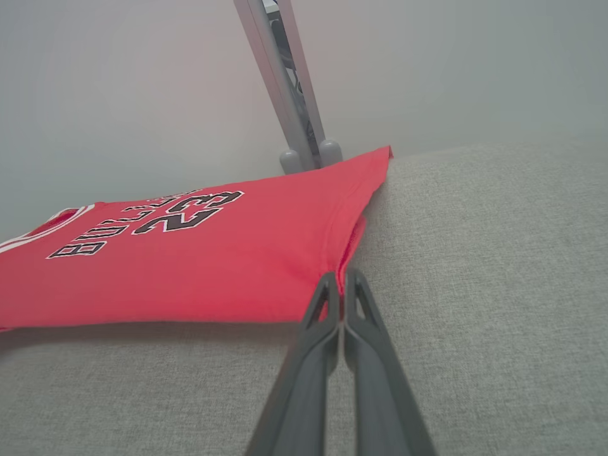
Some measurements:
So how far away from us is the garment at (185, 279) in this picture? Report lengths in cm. 20 cm from the camera.
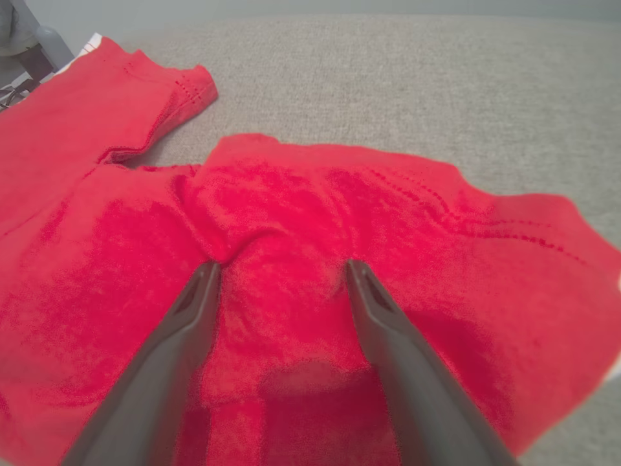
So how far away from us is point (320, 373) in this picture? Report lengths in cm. 9 cm from the camera.
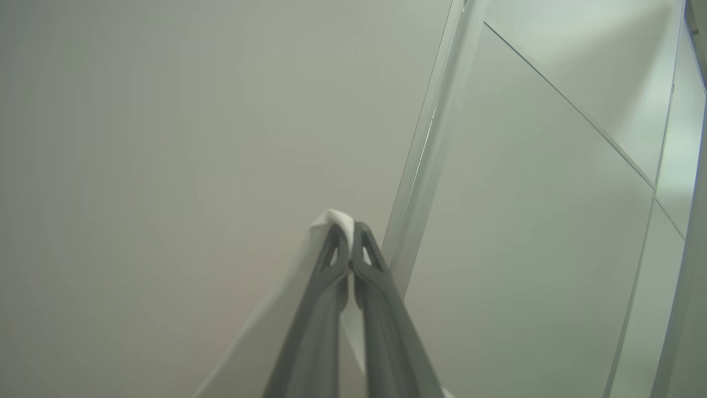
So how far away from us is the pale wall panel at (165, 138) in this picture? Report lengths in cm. 28 cm from the camera.
